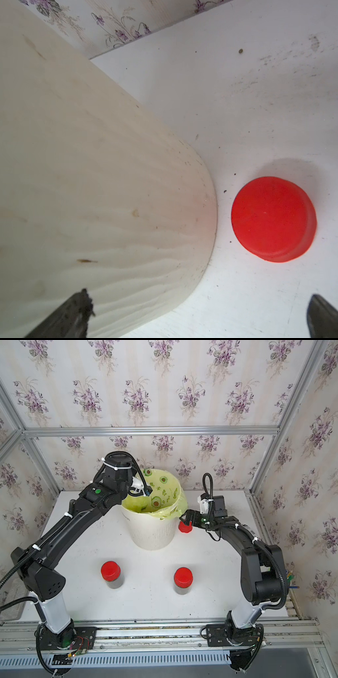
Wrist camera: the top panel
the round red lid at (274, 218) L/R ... Right
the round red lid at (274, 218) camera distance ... 7.2 inches
